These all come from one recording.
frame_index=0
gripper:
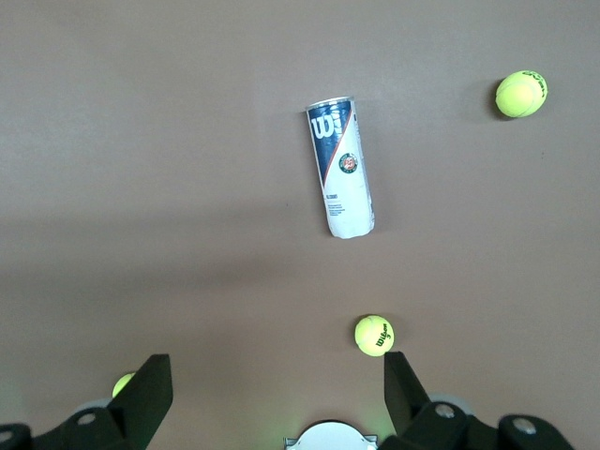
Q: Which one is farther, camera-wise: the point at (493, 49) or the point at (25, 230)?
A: point at (25, 230)
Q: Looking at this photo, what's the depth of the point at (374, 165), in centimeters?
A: 60.7
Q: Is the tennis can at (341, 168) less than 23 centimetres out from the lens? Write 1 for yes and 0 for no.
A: 0
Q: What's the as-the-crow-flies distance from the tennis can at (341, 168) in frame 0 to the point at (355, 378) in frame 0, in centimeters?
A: 41.1
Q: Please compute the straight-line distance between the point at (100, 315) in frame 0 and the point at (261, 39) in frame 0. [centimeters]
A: 57.4
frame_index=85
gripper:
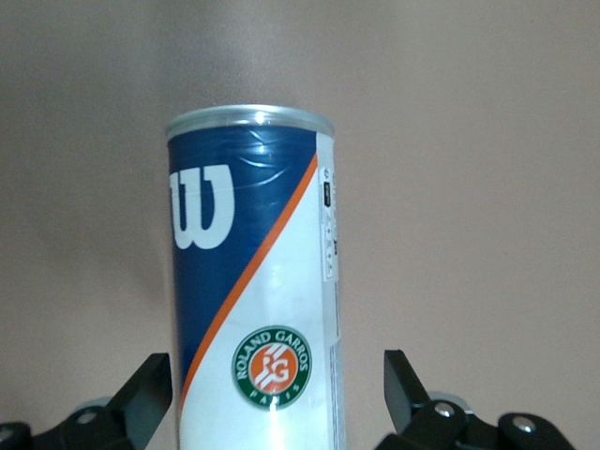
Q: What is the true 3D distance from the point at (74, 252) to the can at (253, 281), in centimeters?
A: 11.9
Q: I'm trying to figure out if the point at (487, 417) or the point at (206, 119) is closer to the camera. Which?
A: point at (206, 119)
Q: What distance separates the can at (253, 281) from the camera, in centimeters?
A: 11.8
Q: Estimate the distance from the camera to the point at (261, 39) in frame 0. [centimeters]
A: 56.6
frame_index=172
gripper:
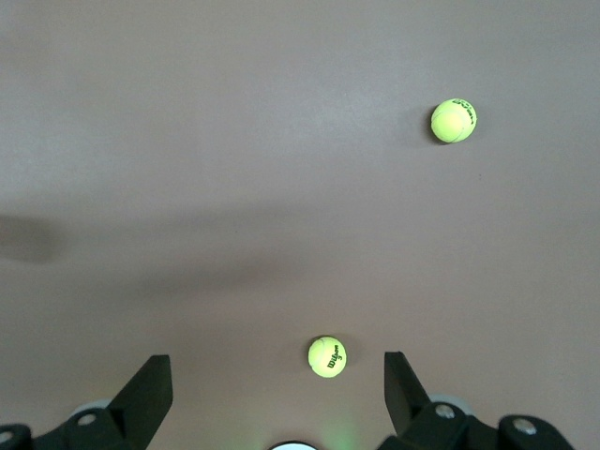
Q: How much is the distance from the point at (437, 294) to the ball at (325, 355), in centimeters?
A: 23.2
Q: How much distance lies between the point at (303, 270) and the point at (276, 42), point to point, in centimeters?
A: 38.1
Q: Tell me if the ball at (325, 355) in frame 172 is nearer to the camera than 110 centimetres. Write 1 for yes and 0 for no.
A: 1
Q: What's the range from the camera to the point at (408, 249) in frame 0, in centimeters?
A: 63.7
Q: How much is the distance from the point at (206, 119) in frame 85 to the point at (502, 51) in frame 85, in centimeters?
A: 22.6
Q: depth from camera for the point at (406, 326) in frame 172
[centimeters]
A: 67.6
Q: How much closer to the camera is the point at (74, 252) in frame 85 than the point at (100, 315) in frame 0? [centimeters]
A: 50.2
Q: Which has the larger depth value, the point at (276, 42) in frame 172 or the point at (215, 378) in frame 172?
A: point at (215, 378) in frame 172
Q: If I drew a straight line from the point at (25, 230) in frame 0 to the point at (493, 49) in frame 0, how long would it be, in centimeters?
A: 85.1
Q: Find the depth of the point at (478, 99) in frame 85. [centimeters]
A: 23.9
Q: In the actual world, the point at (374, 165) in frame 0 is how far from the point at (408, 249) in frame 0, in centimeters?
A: 16.0
